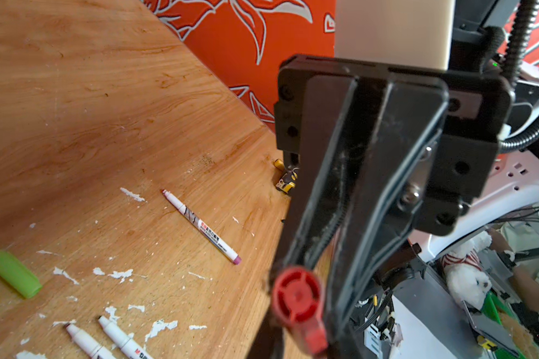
How far from the camera would you say the red cap at (x=298, y=296) is?
Answer: ~2.6 inches
How far from the camera would you say the green cap at (x=0, y=261) is?
Answer: ~8.2 inches
How big is the red cap at (x=298, y=296) along its longest side?
Answer: ~0.8 inches
